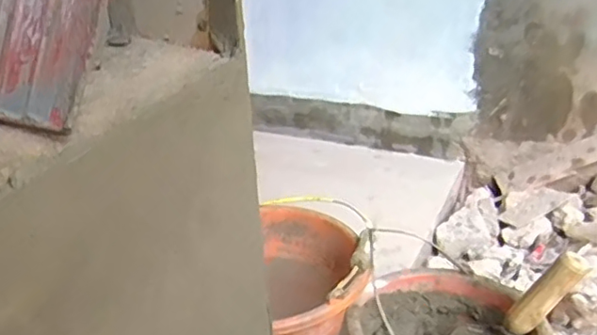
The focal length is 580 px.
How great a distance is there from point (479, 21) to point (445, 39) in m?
0.089

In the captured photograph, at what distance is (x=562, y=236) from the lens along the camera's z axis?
1.278m

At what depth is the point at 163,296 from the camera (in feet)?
1.215

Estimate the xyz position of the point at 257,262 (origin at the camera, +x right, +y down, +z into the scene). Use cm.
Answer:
(-3.5, 8.1, 49.0)

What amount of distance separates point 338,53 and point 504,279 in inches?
27.34

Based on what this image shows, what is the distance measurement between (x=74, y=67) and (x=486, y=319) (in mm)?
780

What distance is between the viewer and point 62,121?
0.280 metres

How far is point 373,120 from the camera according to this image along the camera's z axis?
1.567 metres

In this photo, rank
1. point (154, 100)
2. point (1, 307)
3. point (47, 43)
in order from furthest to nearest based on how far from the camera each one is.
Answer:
point (154, 100) → point (47, 43) → point (1, 307)

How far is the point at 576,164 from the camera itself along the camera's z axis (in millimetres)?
1387

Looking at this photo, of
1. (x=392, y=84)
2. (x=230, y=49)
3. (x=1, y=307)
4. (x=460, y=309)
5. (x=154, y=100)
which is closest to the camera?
(x=1, y=307)

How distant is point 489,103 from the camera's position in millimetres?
1438

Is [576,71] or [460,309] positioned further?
[576,71]

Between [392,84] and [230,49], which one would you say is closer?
[230,49]

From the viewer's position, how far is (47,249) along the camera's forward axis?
268 millimetres

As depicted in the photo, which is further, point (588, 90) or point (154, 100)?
point (588, 90)

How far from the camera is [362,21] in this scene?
4.964ft

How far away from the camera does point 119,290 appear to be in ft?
1.068

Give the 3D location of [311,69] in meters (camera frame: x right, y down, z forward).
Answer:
(0.028, -0.261, 1.598)

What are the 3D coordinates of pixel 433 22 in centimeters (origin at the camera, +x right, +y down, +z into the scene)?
(30.5, -33.4, 143.5)

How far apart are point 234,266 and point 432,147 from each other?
115.2cm

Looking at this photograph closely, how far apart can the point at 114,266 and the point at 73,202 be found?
2.23 inches

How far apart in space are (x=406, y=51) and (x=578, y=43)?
1.171 ft
